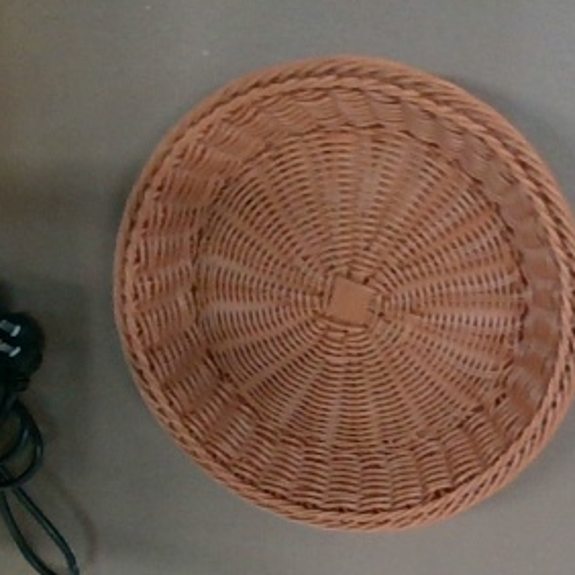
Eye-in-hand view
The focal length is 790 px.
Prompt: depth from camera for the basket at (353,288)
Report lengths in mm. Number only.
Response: 515

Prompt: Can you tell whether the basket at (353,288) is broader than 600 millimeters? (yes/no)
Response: No

